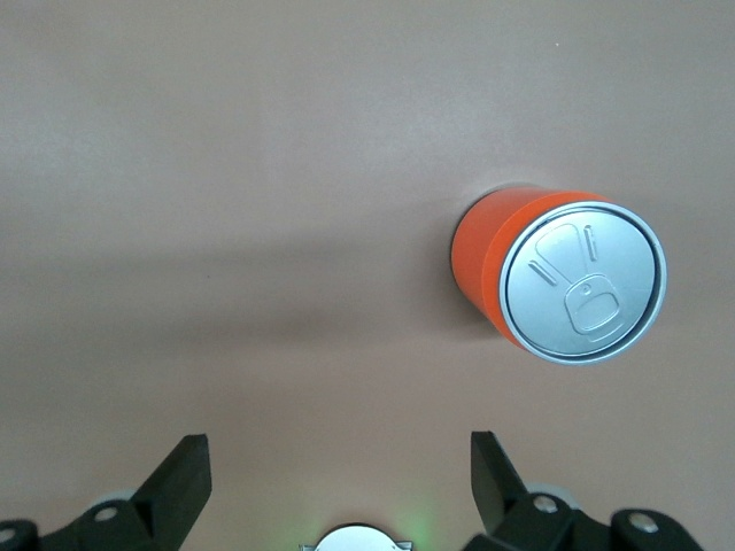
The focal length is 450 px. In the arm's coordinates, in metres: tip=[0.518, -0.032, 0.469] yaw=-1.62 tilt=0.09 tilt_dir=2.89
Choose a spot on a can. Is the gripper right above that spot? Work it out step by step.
Can: pixel (563, 269)
Where the gripper would land: (365, 250)
Gap right in the picture ≈ 0.194 m
Gap up in the picture ≈ 0.011 m (measured in the arm's xy plane; from this camera angle, the point appears below the landing spot)
Picture right, in the arm's axes = (cos(yaw), sin(yaw)) = (cos(-1.62), sin(-1.62)) = (-0.049, -0.999)
Picture up, in the arm's axes = (-sin(yaw), cos(yaw)) = (0.999, -0.049)
Move = gap right · picture right + gap up · picture up = 0.194 · (-0.049, -0.999) + 0.011 · (0.999, -0.049) = (0.001, -0.194) m
New position = tip + move = (0.518, -0.032) + (0.001, -0.194) = (0.519, -0.226) m
Length of the move = √(0.001² + (-0.194)²) = 0.194 m
Lined up (within 0.02 m)? 0.194 ≥ 0.02, so no
